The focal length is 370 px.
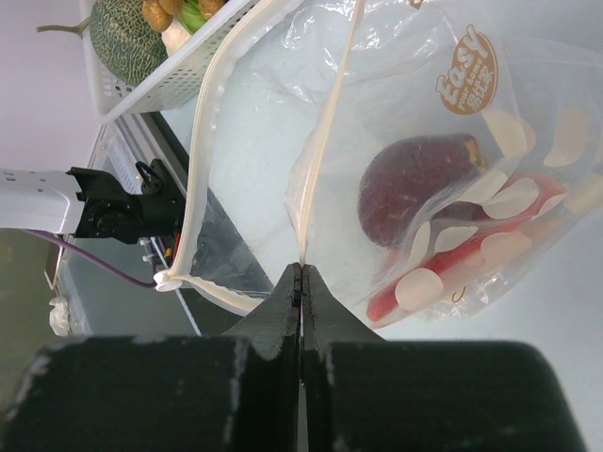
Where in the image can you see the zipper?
(332, 113)

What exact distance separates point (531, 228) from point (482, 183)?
48 millimetres

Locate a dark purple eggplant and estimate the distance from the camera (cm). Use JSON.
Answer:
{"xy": [415, 184], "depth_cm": 25.5}

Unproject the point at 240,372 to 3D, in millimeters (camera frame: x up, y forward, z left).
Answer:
(-13, 34, 6)

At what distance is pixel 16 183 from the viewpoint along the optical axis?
385 millimetres

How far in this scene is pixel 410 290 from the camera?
24.1 centimetres

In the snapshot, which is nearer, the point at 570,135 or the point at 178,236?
the point at 570,135

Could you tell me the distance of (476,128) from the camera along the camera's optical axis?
27.4 cm

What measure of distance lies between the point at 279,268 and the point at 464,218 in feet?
0.76

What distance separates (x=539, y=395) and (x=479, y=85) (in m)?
0.29

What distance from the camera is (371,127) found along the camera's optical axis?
33.3 cm

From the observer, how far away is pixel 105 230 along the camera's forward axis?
0.46m

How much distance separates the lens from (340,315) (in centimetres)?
9.2

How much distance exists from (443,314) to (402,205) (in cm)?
11.1

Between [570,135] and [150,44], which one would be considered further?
[150,44]

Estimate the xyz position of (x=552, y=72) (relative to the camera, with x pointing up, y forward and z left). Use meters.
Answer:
(0.109, 0.253, -0.171)

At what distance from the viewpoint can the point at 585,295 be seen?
0.24 metres

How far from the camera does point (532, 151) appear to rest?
10.30 inches

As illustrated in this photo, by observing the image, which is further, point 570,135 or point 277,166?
point 277,166
